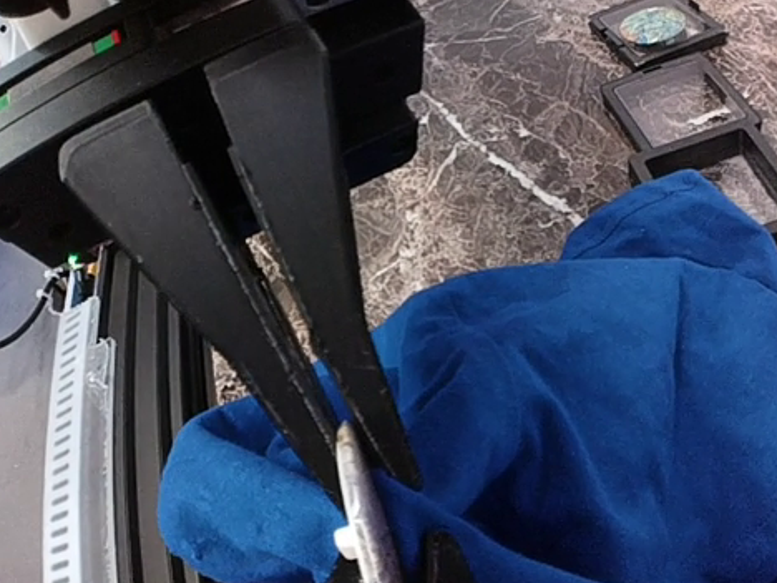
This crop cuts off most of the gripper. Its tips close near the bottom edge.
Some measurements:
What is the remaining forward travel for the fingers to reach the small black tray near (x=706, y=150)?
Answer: 0.187 meters
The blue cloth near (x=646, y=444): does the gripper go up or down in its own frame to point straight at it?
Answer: down
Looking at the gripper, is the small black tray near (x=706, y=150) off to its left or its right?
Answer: right
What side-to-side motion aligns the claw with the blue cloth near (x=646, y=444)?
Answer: right 0.078 meters
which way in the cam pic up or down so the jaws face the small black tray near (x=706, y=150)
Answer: up
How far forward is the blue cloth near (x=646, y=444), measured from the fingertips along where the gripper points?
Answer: 0.063 meters
